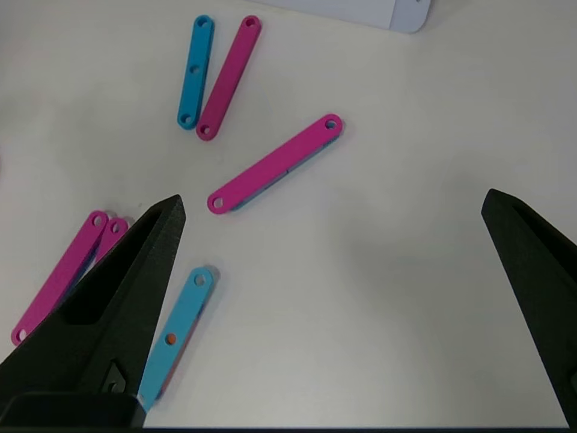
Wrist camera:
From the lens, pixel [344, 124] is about thirty-three centimetres away.
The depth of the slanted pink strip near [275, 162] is thirty-two centimetres.
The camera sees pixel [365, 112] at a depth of thirty-three centimetres.
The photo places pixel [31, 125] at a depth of forty centimetres.
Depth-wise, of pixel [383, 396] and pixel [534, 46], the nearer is pixel [383, 396].
